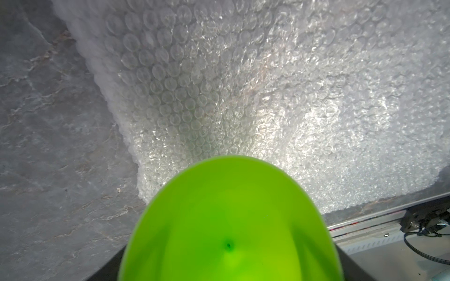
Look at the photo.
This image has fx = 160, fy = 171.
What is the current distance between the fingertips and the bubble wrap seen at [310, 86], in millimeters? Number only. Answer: 134
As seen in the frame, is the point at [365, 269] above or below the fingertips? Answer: below
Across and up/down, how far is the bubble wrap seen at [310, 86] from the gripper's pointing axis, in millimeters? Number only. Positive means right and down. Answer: [78, -62]
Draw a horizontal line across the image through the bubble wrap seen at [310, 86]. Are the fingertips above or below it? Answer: below
